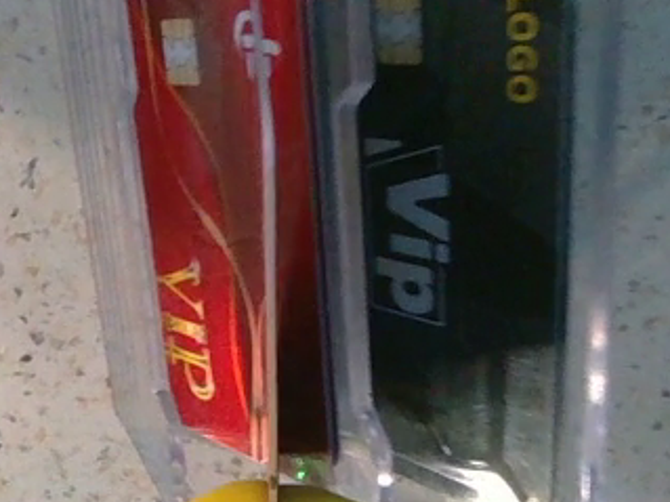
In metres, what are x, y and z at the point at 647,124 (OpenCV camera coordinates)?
(0.065, -0.027, 0.177)

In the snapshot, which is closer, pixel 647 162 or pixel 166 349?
pixel 166 349

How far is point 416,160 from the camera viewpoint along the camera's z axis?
125 mm

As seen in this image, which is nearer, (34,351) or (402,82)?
(402,82)

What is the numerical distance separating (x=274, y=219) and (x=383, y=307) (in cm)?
2.5

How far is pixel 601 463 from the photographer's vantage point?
0.203 metres

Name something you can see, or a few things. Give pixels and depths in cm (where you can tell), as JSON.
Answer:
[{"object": "red card", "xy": [211, 192], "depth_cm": 13.6}, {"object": "black card", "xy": [473, 192], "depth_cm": 12.3}, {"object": "clear box", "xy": [603, 236]}]

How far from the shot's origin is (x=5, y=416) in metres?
0.182

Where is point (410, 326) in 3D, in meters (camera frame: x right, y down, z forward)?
(0.012, 0.012, 0.135)

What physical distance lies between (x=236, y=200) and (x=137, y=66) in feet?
0.097

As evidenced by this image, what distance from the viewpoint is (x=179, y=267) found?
146 millimetres

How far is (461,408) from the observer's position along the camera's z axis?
0.447ft

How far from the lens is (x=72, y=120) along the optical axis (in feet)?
0.532

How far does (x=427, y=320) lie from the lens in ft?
0.437

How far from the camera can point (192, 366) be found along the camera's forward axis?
0.154 metres

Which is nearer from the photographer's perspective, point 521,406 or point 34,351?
point 521,406

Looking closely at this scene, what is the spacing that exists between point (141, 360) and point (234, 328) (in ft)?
0.154

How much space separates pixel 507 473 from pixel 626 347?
0.228 feet
